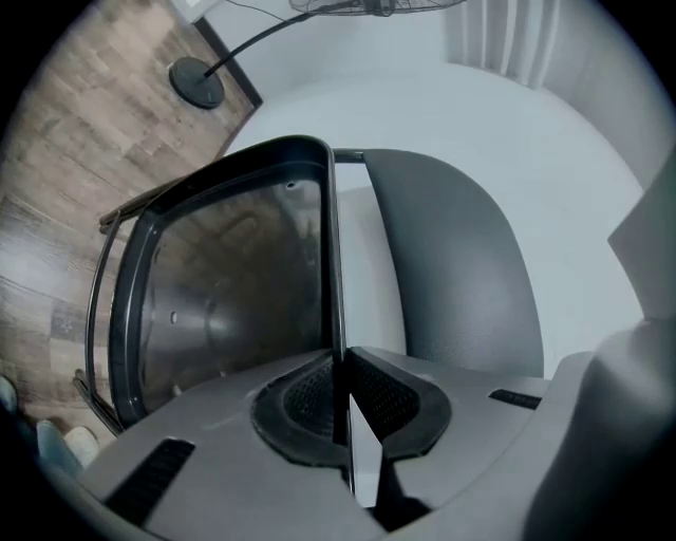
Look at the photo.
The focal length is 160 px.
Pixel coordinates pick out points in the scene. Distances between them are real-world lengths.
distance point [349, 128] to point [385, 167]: 30.1 cm.
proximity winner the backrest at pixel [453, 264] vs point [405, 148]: The backrest at pixel [453, 264].
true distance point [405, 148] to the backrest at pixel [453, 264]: 27.8 cm.
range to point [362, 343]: 18.4 cm.
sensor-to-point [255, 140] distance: 50.9 cm.
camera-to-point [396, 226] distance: 15.7 cm.
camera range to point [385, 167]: 17.5 cm.
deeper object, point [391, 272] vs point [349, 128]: Point [349, 128].
